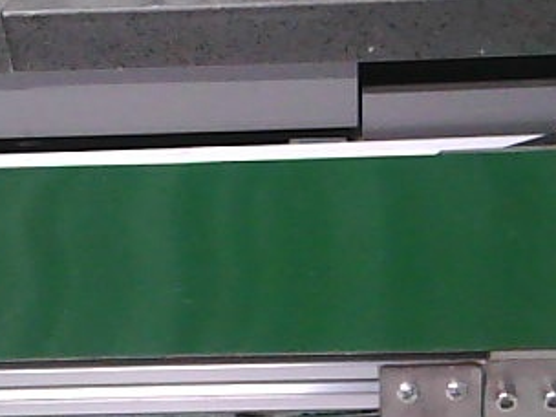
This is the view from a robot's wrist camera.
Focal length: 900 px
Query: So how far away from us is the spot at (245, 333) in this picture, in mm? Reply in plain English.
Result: Looking through the camera, the spot at (245, 333) is about 303 mm away.
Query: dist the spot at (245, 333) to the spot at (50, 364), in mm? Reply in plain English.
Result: The spot at (50, 364) lies at a distance from the spot at (245, 333) of about 65 mm.
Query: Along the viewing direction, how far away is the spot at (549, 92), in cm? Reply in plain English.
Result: The spot at (549, 92) is at a depth of 59.1 cm.
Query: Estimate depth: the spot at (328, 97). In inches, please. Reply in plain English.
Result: The z-distance from the camera to the spot at (328, 97) is 23.5 in.
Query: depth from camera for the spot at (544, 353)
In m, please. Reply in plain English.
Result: The distance from the camera to the spot at (544, 353) is 0.282 m.
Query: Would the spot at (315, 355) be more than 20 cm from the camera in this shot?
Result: Yes
